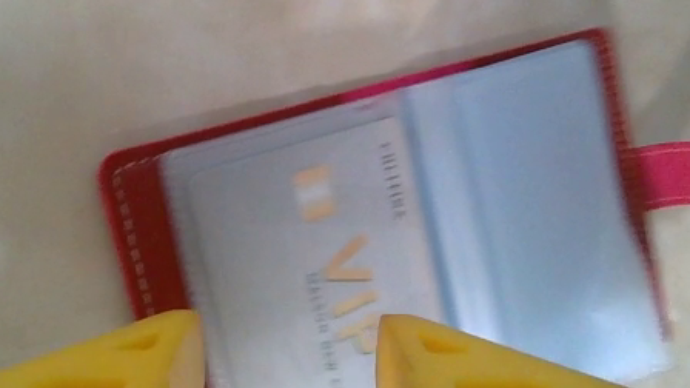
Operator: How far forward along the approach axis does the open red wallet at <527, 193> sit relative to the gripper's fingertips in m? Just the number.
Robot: 0.068
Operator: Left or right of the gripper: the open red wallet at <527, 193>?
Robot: right
